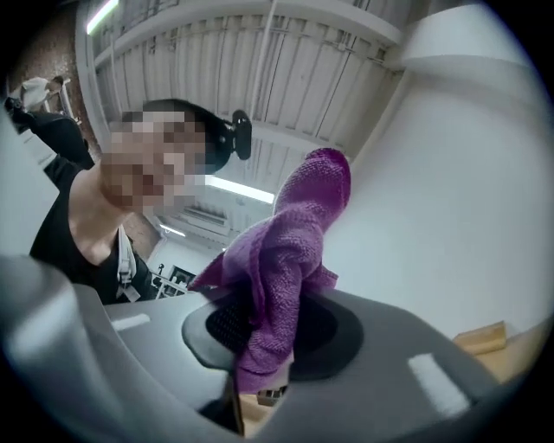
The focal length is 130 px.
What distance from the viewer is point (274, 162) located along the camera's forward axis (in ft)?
6.33

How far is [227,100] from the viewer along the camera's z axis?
1304mm

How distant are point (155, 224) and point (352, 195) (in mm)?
6428

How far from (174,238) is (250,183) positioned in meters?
4.28

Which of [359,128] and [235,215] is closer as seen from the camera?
[359,128]

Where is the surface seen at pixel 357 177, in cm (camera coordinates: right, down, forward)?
(96.4, -46.8, 137.4)

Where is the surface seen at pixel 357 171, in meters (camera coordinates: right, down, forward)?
(0.975, -0.547, 1.379)

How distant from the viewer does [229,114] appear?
145.0cm

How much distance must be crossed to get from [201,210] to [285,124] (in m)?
3.15

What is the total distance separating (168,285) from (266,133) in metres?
4.89

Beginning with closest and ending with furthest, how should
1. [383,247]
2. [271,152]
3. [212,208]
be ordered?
[383,247], [271,152], [212,208]

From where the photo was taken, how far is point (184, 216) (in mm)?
3535

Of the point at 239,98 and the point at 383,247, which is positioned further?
the point at 239,98

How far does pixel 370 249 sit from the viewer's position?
0.97 meters

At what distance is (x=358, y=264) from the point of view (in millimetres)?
1062

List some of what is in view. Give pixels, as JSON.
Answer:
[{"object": "cloth", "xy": [282, 260]}]

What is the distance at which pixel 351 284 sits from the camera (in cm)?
106.3

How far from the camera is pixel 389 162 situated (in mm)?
901
